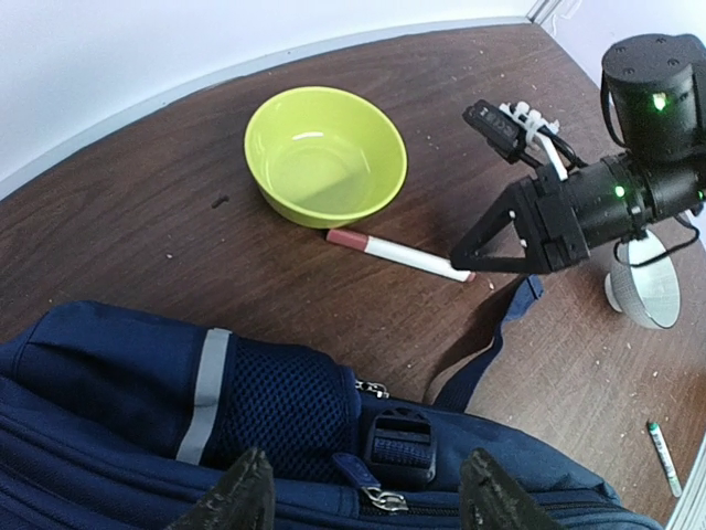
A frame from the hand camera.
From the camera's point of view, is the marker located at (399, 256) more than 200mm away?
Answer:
Yes.
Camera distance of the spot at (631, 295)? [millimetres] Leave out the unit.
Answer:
295
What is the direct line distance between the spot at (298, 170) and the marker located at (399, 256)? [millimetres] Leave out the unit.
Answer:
103
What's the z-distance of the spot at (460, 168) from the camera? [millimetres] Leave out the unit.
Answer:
341
